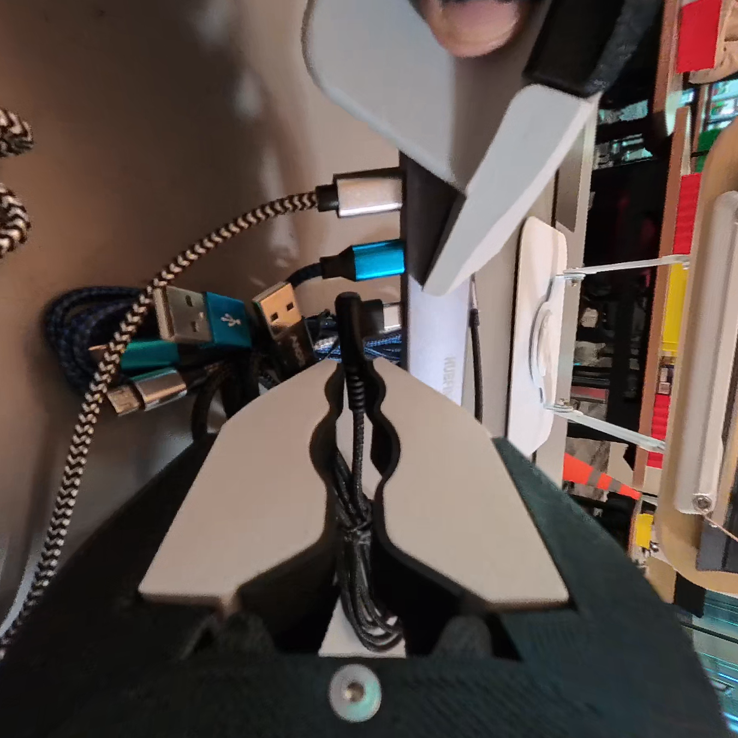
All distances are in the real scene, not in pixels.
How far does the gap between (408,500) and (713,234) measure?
0.32 metres

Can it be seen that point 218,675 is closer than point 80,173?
Yes

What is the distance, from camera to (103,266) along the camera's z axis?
0.11m

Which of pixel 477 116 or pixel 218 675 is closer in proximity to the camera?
pixel 218 675

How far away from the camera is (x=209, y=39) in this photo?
132 millimetres

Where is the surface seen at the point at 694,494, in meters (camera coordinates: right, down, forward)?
(0.220, 0.087, 0.303)

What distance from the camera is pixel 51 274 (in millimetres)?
102

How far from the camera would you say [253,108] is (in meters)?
0.15

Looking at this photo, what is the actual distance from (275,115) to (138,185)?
0.06m

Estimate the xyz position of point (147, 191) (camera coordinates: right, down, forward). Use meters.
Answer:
(-0.060, -0.047, 0.119)

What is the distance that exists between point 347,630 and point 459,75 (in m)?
0.23

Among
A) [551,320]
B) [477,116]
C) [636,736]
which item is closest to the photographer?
[636,736]

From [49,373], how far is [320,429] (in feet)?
0.22

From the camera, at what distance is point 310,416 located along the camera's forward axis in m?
0.10

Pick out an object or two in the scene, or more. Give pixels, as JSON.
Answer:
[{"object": "thin black braided cable", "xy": [357, 432]}]

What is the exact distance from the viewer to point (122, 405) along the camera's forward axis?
10.0cm

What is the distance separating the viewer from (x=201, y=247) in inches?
4.00

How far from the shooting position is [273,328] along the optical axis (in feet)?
0.40
